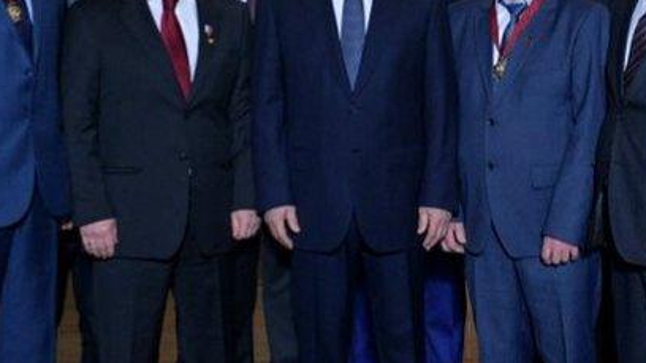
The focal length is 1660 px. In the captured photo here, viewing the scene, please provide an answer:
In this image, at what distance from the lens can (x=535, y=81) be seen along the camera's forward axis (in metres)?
3.95

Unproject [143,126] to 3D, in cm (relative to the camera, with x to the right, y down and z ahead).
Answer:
(-42, -13, 390)

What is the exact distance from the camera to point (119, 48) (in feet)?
12.7

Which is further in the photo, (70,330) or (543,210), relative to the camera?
(70,330)

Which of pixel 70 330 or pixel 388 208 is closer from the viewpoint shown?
pixel 388 208

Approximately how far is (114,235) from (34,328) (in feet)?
0.93

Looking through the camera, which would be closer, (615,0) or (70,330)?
(615,0)

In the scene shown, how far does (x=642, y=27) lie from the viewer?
12.5 feet

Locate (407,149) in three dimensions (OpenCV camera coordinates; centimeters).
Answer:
(20, -8, 400)

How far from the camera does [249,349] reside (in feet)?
14.7

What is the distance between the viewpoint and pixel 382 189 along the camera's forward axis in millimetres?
3980

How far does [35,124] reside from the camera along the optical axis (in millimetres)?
3769

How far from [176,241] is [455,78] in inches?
31.0

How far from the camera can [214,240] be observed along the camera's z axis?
3998 mm

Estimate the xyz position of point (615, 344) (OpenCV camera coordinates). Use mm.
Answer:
(782, 436, 4413)

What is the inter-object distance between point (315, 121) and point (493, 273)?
581mm

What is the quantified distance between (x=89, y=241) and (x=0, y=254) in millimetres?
232

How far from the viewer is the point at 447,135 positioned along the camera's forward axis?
400 cm

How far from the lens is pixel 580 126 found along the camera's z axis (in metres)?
3.92

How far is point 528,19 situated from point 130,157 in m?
1.00

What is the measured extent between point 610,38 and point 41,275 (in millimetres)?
1446
